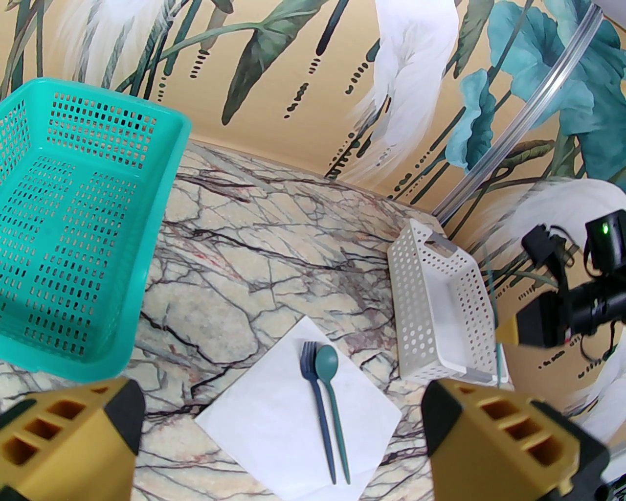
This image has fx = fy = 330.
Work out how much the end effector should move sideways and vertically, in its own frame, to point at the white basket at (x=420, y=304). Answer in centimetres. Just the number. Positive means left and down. [-21.7, 20.1]
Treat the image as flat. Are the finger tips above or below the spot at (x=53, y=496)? above
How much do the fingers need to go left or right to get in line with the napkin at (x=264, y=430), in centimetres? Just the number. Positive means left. 1.0
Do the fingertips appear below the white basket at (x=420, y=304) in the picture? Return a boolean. true
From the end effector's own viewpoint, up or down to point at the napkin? down
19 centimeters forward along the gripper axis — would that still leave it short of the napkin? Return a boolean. false
